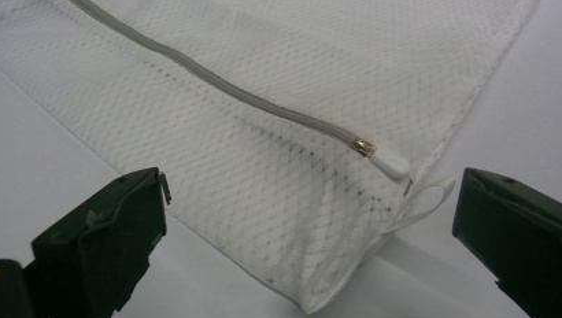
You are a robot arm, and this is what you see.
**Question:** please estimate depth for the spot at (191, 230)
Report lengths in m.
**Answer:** 0.16 m

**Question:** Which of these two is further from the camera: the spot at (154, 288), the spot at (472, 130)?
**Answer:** the spot at (472, 130)

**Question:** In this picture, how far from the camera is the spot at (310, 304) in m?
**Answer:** 0.13 m

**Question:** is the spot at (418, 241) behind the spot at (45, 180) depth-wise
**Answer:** no

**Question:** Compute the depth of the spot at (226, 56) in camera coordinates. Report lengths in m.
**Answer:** 0.23 m

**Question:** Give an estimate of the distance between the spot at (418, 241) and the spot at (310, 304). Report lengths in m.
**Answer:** 0.06 m

